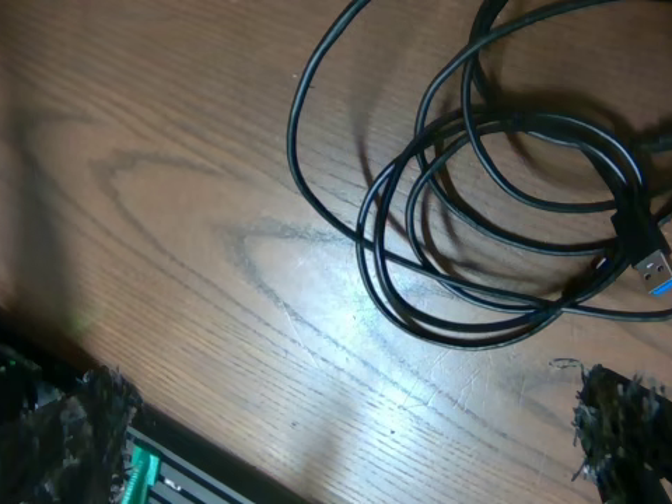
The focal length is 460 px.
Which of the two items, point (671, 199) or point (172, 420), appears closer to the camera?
point (671, 199)

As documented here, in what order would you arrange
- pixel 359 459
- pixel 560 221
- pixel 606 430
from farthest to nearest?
pixel 359 459
pixel 560 221
pixel 606 430

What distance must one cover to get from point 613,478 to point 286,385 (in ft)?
0.81

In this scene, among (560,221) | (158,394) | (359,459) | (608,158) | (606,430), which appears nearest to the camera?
(606,430)

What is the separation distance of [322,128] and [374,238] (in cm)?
7.0

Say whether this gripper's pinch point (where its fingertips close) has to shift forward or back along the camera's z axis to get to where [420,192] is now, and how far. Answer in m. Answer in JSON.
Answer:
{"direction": "forward", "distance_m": 0.154}

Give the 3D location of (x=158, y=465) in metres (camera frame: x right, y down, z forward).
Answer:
(-0.132, 0.159, 0.340)

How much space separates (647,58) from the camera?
20.0cm

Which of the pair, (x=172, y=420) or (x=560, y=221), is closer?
(x=560, y=221)

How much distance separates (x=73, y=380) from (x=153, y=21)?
0.929 ft

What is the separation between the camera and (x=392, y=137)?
24.7 centimetres

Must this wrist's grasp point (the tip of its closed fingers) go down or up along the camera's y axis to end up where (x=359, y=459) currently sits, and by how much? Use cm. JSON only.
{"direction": "down", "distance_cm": 10.5}

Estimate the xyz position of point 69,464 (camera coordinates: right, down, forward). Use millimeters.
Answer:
(-46, 37, 79)

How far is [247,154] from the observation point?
279mm

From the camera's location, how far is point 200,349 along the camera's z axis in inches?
12.91

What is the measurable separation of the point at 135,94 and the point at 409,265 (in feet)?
0.69

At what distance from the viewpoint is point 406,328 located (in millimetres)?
266

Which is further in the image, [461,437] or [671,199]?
[461,437]

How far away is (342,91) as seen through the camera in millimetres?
250

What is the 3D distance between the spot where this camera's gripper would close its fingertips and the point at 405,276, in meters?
0.17

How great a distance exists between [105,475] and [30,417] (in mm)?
23

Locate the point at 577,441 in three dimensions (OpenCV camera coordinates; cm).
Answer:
(13.5, 10.6, 25.0)

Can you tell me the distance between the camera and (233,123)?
277 mm

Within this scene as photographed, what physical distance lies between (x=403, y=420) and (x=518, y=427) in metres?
0.07

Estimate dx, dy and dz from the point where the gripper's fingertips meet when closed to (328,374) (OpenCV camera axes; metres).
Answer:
(-0.006, 0.045, 0.201)

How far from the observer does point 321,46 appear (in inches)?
8.74

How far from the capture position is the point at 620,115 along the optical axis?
208mm
